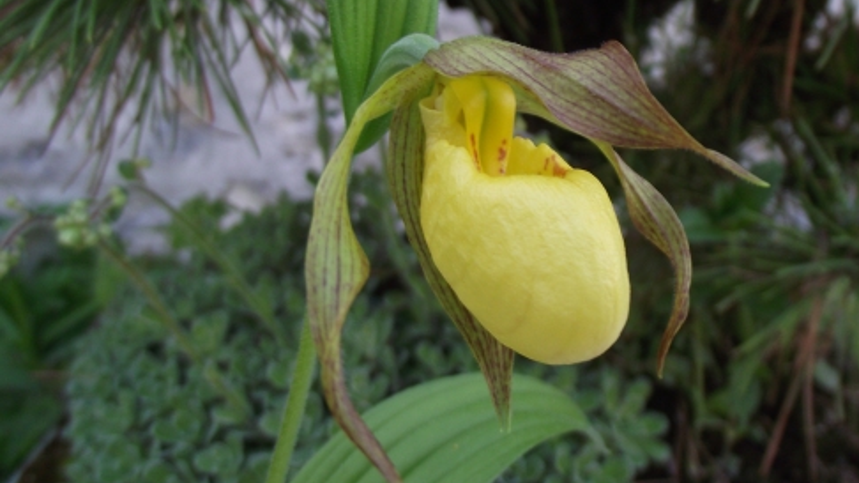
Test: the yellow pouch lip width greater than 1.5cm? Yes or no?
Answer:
Yes
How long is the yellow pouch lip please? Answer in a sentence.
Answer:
It's 5.0cm long.
